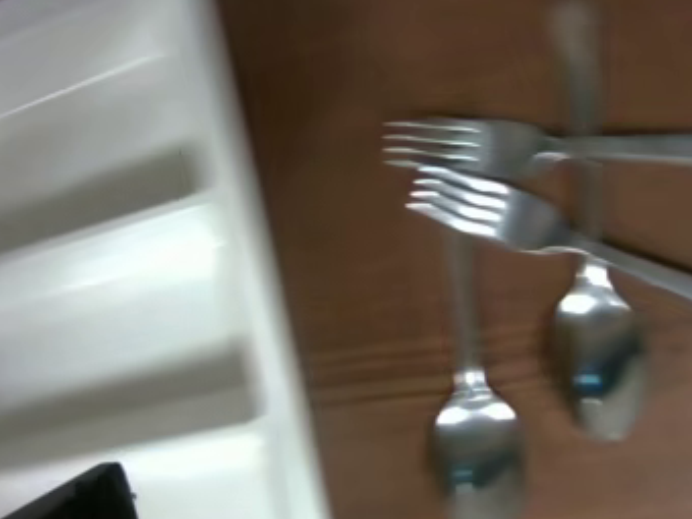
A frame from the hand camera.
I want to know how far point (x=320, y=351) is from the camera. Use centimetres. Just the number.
33.0

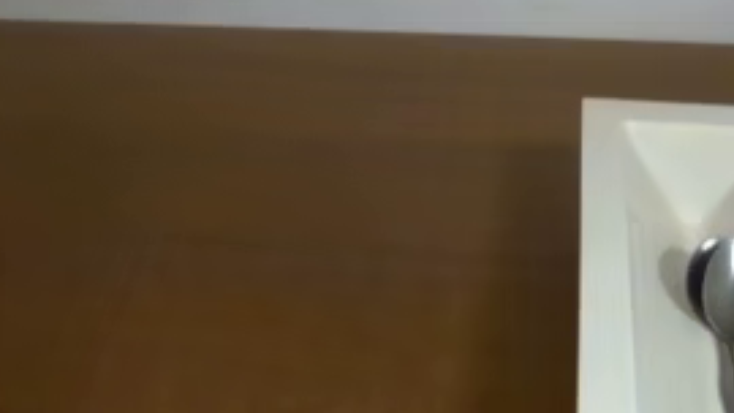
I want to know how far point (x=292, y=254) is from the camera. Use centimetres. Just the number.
42.0

